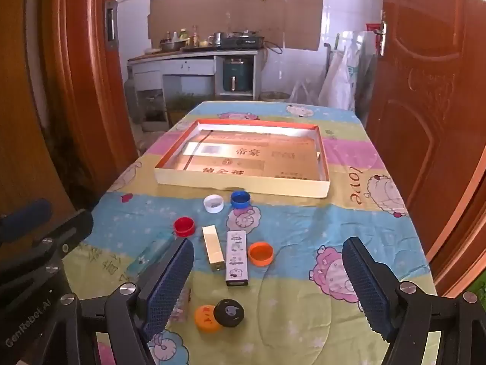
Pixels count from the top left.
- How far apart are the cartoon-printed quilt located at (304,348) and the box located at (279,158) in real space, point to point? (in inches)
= 13.6
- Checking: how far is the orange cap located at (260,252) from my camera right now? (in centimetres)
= 27.6
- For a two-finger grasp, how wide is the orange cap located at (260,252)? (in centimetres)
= 3.1
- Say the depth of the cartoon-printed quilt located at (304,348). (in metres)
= 0.183
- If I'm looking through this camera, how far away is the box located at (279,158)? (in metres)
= 0.461
